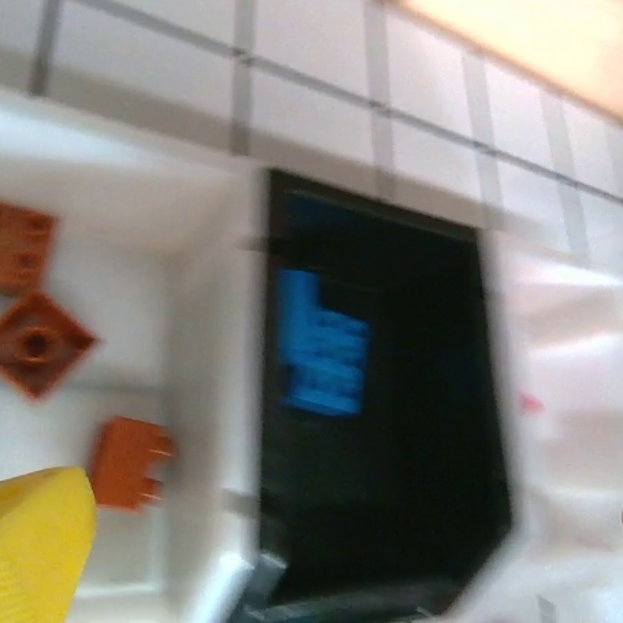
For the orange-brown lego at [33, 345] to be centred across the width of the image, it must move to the right.
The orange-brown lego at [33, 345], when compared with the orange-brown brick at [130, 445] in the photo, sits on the left.
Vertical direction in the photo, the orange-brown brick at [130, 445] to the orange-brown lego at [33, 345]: up.
